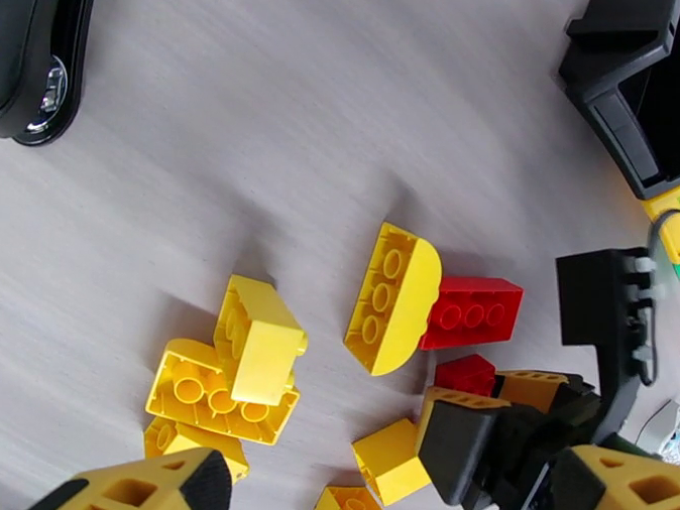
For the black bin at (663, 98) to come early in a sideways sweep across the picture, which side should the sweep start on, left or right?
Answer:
right
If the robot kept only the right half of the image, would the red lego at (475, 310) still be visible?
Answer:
yes
